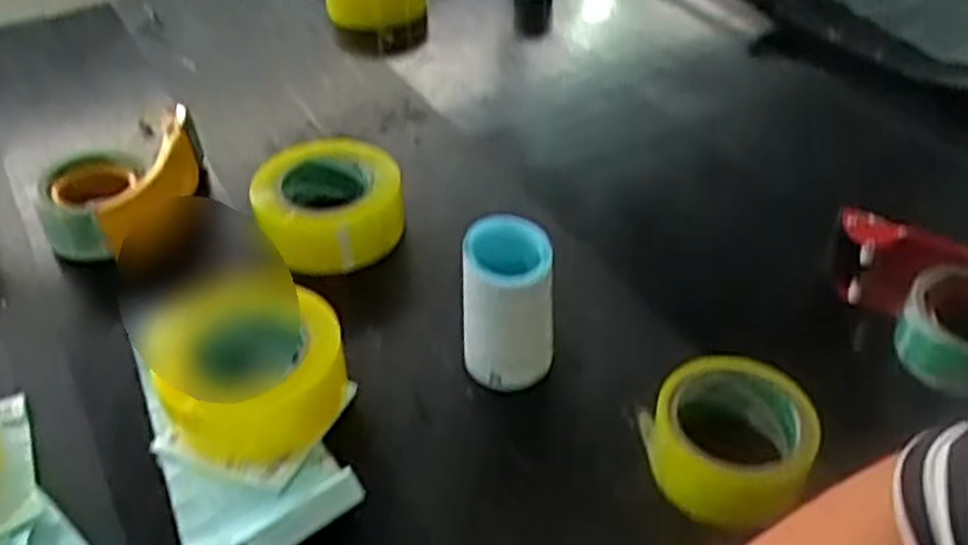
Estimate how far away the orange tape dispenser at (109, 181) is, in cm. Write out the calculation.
Endpoints: (42, 227), (202, 149)
Physical size ≈ 16.0 cm
Size in pixels = √((202 - 42)² + (227 - 149)²) = 178 px
Focal length ≈ 880 px
Depth = focal length · physical size / size in pixels = 880 · 16.0 / 178 = 79.1 cm
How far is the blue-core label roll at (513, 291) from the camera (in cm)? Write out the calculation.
Endpoints: (506, 213), (506, 392)
Physical size ≈ 12.6 cm
Size in pixels = 392 - 213 = 179 px
Depth = focal length · physical size / size in pixels = 880 · 12.6 / 179 = 61.9 cm
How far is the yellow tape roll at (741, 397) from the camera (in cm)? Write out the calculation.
Endpoints: (640, 435), (822, 435)
Physical size ≈ 11.8 cm
Size in pixels = 822 - 640 = 182 px
Depth = focal length · physical size / size in pixels = 880 · 11.8 / 182 = 57.1 cm
